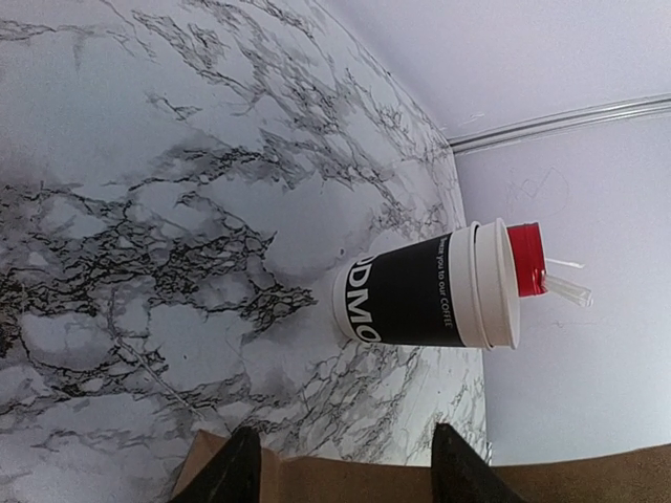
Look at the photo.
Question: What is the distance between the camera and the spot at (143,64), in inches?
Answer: About 5.8 inches.

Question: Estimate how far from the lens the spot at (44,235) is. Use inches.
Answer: About 4.1 inches.

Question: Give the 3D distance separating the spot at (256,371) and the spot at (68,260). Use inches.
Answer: About 4.6 inches.

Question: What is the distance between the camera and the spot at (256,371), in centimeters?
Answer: About 18.9 centimeters.

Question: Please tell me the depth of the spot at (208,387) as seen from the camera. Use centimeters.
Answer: About 16.0 centimeters.

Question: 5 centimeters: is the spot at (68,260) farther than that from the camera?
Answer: Yes.

